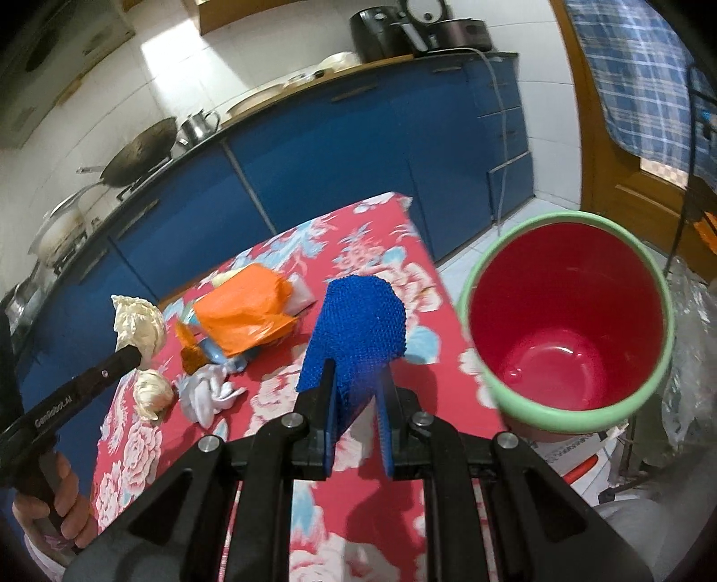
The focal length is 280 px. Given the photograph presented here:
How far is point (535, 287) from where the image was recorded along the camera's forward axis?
336 mm

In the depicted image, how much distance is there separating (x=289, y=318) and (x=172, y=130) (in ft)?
2.733

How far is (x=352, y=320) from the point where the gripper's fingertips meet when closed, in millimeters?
28

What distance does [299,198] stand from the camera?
0.696 meters

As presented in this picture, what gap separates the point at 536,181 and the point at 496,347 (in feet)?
4.060

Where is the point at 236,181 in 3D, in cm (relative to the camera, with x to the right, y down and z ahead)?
(-29.9, -28.8, 59.5)

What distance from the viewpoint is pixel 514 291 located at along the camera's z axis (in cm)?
33.7

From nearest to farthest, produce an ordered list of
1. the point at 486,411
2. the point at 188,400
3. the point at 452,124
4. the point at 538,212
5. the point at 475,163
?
the point at 486,411 → the point at 188,400 → the point at 452,124 → the point at 475,163 → the point at 538,212

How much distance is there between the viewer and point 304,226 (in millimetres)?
464

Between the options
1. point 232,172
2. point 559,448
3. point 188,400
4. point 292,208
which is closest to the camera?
point 188,400

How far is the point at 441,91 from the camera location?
2.290 feet

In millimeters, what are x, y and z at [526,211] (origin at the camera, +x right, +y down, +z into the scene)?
(847, -426, 1136)

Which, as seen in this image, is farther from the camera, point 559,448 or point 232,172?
point 232,172

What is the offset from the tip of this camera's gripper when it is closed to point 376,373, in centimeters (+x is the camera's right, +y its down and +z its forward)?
(0.7, -0.6, -2.2)

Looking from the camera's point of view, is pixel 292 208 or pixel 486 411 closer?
pixel 486 411

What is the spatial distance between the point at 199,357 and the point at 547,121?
1474 mm

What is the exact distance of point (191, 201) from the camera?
561mm

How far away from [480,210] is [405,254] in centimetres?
93.8

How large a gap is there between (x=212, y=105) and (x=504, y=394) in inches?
49.90

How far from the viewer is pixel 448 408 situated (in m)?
0.165

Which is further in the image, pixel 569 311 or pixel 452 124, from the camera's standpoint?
pixel 452 124

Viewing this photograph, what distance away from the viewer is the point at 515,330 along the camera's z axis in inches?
15.38

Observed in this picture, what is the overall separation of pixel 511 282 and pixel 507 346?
5.17 inches

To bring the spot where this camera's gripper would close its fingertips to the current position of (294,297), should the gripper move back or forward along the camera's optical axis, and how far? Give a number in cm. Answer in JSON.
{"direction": "forward", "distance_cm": 14.9}

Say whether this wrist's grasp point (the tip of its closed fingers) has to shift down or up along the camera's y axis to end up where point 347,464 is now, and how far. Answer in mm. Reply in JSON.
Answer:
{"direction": "down", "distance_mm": 77}

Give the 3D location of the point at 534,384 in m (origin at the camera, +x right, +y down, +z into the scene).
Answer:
(0.294, 0.146, 0.370)

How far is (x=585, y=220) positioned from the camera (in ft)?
0.754
